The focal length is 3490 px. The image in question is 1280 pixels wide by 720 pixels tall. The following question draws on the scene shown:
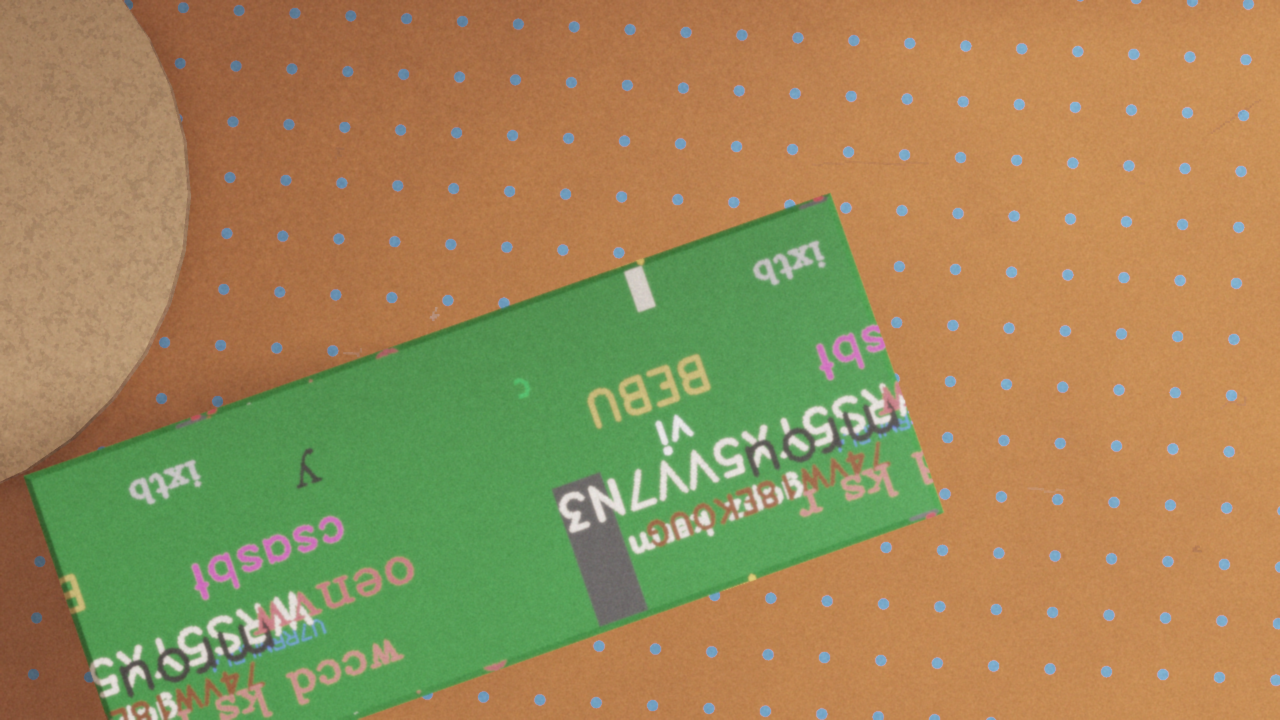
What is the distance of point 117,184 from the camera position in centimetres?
54.6

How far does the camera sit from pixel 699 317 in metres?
0.387

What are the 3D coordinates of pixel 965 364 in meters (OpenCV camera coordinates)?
(0.051, 0.001, 0.548)

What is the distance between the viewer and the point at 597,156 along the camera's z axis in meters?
0.550

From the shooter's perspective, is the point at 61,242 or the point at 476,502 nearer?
the point at 476,502

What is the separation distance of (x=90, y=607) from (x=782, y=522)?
7.7cm

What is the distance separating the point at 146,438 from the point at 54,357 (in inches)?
6.39

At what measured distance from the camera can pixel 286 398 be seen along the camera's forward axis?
38.7 centimetres

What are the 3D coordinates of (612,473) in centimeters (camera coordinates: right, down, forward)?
(-0.3, 1.3, 38.7)

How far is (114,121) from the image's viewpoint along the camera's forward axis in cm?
54.7

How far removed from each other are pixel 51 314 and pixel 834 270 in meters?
0.195

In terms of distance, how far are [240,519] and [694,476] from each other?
1.99 inches

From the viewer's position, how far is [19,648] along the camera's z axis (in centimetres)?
54.7

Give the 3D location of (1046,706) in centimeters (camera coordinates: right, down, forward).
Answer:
(6.4, 5.4, 54.6)

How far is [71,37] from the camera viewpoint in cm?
54.7

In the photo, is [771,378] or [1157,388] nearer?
[771,378]

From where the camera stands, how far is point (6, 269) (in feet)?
1.791

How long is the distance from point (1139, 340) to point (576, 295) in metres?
0.182

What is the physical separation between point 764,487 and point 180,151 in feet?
0.615

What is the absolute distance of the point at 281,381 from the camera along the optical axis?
54.9 cm
